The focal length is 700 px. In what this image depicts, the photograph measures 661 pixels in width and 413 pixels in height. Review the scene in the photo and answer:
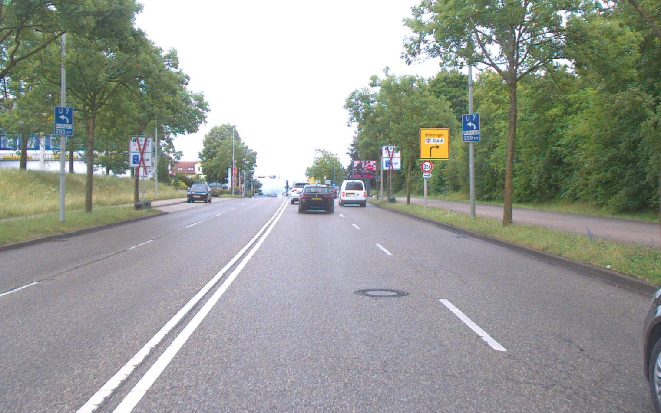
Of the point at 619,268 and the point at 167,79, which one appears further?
the point at 167,79

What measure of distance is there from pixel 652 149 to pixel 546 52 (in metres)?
5.92

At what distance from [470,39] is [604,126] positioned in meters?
14.6

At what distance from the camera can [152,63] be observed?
27.5m

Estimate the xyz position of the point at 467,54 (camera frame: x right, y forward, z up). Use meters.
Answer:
(3.89, 19.76, 4.13)

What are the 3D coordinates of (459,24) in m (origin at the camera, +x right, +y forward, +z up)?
(3.55, 19.19, 4.80)

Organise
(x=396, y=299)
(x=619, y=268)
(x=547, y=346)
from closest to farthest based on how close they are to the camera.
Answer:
(x=547, y=346)
(x=396, y=299)
(x=619, y=268)

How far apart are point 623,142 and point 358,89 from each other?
25520 mm

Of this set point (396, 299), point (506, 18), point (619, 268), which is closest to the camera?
point (396, 299)

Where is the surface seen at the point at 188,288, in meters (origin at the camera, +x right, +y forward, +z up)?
(-2.10, 10.42, -1.15)

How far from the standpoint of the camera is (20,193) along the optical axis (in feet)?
131

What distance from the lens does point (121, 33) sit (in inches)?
788

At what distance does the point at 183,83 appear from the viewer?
32274 mm

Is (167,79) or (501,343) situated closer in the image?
(501,343)

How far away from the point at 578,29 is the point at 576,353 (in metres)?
16.1

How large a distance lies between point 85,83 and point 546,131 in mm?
26263

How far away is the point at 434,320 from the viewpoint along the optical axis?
8.00m

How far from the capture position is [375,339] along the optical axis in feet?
23.2

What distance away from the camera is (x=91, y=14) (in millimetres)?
18126

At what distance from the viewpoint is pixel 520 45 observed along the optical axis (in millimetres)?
23229

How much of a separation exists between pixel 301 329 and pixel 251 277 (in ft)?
13.4

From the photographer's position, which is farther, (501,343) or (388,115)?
(388,115)

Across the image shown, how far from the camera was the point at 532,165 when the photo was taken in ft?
133
